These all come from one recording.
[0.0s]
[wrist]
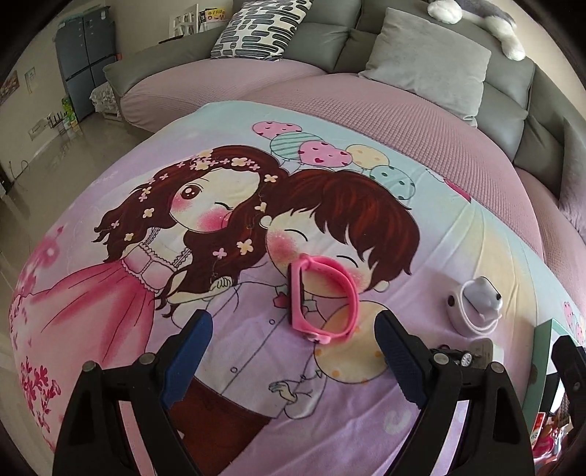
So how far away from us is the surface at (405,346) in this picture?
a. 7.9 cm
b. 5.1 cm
a.
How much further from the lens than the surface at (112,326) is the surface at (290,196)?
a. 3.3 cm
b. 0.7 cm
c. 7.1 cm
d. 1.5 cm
c.
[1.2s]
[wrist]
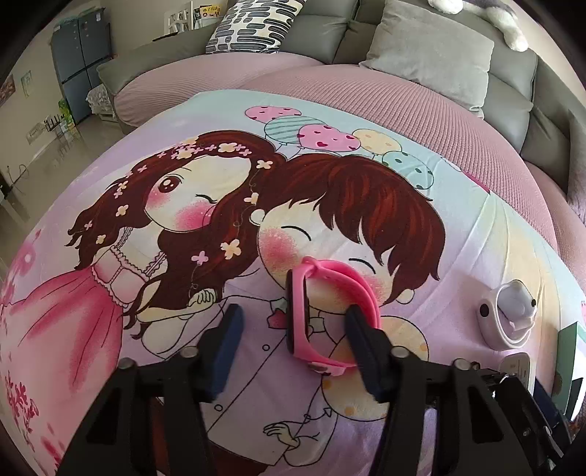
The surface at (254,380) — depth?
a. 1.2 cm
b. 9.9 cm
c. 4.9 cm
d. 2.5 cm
b.
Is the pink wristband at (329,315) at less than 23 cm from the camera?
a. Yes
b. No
a.
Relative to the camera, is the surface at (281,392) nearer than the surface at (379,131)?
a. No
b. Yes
b.
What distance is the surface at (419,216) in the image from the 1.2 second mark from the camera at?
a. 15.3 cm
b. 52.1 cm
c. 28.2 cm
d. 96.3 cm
a.
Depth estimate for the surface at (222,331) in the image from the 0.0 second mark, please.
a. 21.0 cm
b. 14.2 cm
b.
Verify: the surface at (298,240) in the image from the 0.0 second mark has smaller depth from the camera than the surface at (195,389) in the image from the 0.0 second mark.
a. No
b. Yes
a.
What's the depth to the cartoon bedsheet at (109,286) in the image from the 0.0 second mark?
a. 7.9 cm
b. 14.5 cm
b.
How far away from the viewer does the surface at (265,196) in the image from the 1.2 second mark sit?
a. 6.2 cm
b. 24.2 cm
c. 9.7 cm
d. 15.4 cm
d.
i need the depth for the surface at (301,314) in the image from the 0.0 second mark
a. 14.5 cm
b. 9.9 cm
a.
